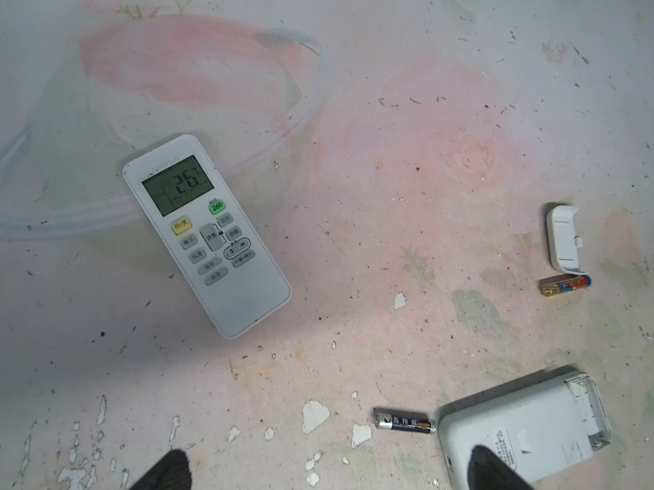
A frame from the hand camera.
distance from fingertips to the battery at (391,420), in centimetres? Round it. Tell me briefly. Answer: Approximately 14 centimetres.
Question for the scene: gripper goes 9 centimetres ahead in its facing direction — is the white remote control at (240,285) still beyond it? Answer: yes
For the next grasp on the white remote control, shift left or shift right? Tell me briefly. Answer: My answer: left.
